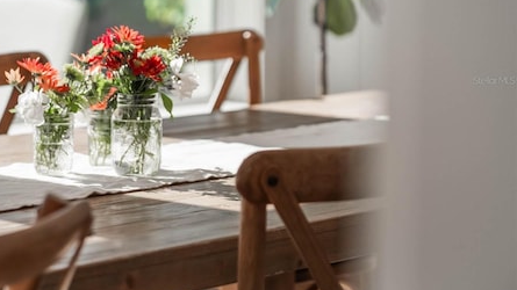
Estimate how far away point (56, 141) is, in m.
2.868
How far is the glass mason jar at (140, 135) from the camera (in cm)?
285.2
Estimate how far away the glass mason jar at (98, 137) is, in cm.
293.9
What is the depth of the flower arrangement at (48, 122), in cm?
284.0
